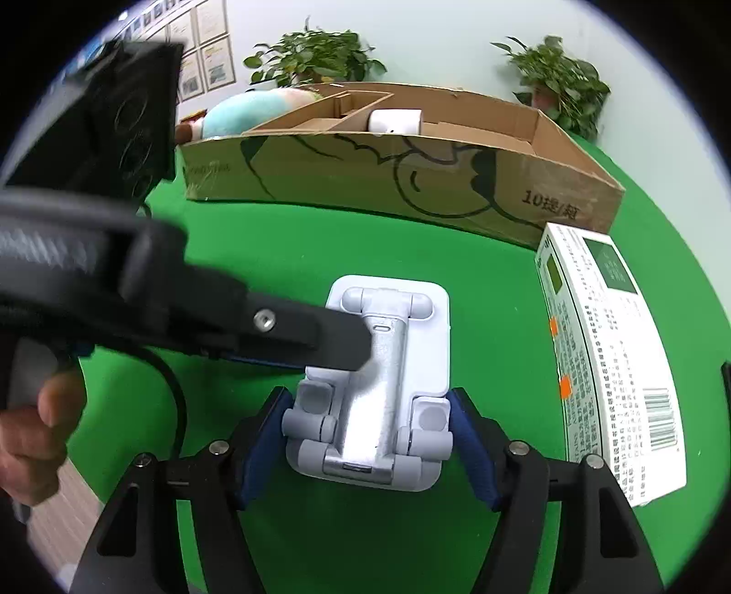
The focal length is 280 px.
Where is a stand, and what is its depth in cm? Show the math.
Position in the image: (389, 379)
Edges: (305, 372), (448, 391)
Size in pixels = √((448 − 305)² + (391 − 372)²) = 144 px
True size ≈ 6.2 cm
Depth = focal length × true size / size in pixels = 280 × 6.2 / 144 = 12.1 cm
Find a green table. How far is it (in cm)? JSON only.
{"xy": [283, 256], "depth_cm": 19.3}
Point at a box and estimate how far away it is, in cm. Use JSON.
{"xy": [411, 174], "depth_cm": 18.6}
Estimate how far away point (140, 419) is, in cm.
11.5
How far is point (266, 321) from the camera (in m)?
0.074
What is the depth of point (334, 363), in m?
0.094
